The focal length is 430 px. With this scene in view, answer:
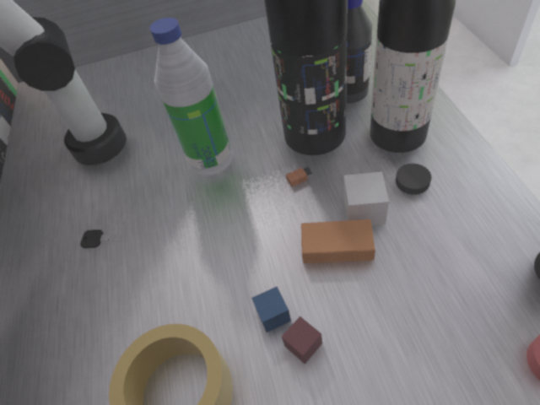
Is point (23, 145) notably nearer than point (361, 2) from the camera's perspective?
No

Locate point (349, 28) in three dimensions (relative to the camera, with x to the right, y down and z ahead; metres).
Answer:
(0.102, -0.224, 0.549)

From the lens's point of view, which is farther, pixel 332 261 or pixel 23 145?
pixel 23 145

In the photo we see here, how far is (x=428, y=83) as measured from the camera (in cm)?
48.1

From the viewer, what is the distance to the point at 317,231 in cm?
48.0

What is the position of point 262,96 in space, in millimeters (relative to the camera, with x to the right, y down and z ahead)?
(-11, -167, 674)

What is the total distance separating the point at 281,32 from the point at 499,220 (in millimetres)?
320

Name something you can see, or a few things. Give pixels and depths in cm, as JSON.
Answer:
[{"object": "block", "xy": [337, 241], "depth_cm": 46.9}, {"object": "key", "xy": [97, 238], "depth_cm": 54.1}, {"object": "bottle", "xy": [190, 100], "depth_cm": 48.6}]

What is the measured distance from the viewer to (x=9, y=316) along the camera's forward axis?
1.616 ft

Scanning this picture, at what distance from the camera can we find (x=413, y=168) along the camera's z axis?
0.531 m

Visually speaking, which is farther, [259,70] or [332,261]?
[259,70]

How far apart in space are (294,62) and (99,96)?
0.414 m

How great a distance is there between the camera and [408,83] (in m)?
0.477

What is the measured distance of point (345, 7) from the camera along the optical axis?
445mm

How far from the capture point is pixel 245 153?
23.69 inches

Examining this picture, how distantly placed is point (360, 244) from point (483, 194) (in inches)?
6.75

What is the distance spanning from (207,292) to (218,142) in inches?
7.59

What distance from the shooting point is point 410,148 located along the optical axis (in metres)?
0.559
